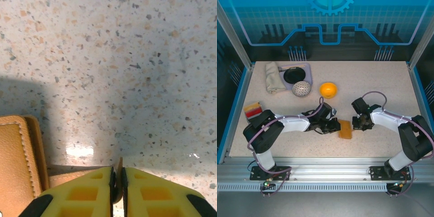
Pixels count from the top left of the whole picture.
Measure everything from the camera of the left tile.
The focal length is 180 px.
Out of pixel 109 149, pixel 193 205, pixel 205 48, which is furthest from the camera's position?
pixel 109 149

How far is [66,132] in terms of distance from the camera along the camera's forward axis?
0.10 m

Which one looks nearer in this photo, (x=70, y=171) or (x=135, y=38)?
(x=135, y=38)

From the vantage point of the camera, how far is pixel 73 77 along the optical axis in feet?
0.31

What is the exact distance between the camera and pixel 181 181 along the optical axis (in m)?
0.10

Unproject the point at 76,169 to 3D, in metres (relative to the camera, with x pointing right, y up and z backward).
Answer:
(-0.020, -0.038, -0.109)

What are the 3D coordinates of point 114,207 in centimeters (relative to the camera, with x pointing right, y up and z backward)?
(0.4, -6.3, -11.2)

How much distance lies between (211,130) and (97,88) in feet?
0.21

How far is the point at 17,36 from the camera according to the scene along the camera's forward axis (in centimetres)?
9.3

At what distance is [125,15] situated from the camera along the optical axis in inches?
3.22

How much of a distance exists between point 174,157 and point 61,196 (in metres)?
0.06

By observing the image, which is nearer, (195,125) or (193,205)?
(193,205)

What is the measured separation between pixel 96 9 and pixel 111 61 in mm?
25

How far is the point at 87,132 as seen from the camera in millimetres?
101

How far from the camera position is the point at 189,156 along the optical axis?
95mm

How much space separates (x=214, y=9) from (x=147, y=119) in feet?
0.19

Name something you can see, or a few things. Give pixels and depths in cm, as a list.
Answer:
- thin tan strip [78, 172]: 10.9 cm
- card holder [1, 163]: 10.1 cm

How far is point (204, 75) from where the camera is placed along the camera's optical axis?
83mm
